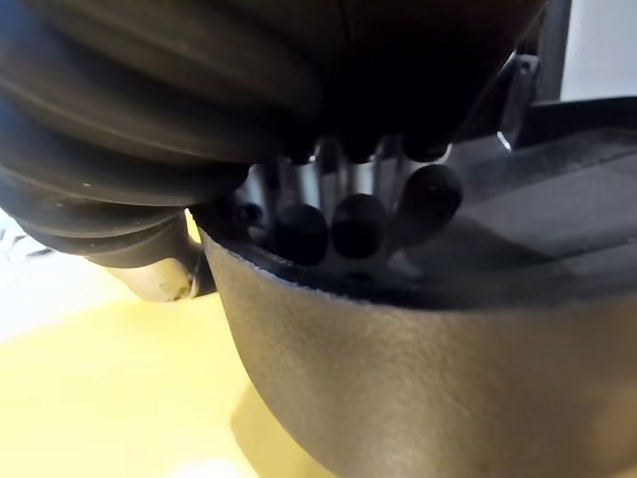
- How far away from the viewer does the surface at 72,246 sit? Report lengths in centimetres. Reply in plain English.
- The surface at 72,246 sits 6.8 centimetres from the camera.
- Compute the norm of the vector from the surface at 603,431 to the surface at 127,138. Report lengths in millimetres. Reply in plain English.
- The 3D distance between the surface at 603,431 and the surface at 127,138 comes to 112 millimetres.
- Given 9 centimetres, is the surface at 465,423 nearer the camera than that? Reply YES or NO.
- YES
